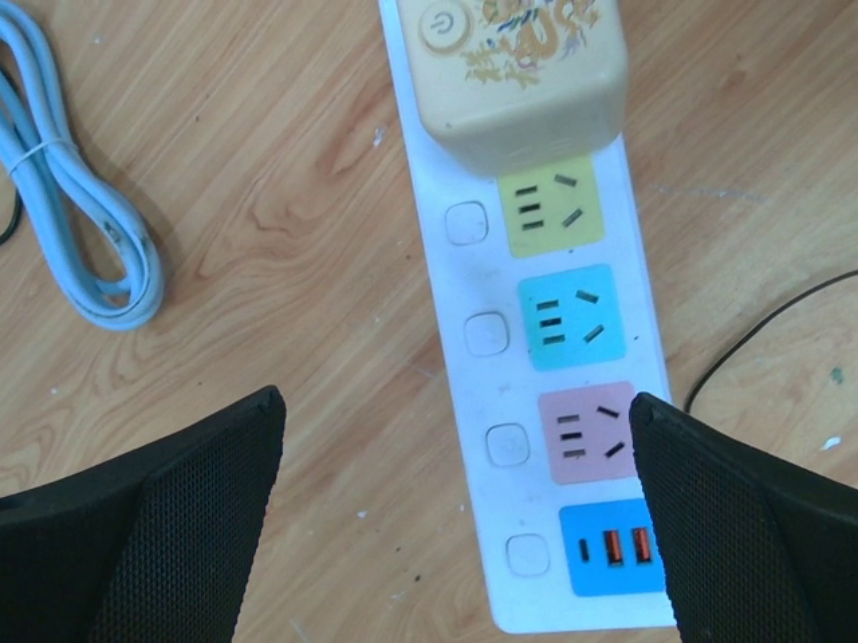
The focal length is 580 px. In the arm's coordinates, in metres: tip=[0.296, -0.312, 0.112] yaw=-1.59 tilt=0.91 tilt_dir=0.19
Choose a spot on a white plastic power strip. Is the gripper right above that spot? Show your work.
White plastic power strip: pixel (519, 501)
Spot straight below the gripper: (502, 379)
Offset right in the image ≈ 0.007 m
Offset up in the image ≈ -0.045 m
Image right, in the arm's axes = (cos(yaw), sin(yaw)) = (cos(-1.59), sin(-1.59)) = (-0.019, -1.000)
Image up, in the arm's axes = (-sin(yaw), cos(yaw)) = (1.000, -0.019)
Move = offset right × image right + offset up × image up = 0.007 × (-0.019, -1.000) + (-0.045) × (1.000, -0.019) = (-0.045, -0.006) m
Goal = tip + move = (0.296, -0.312) + (-0.045, -0.006) = (0.251, -0.318) m
Length of the move = √((-0.045)² + (-0.006)²) = 0.045 m
Lined up (within 0.02 m)? 0.045 ≥ 0.02, so no
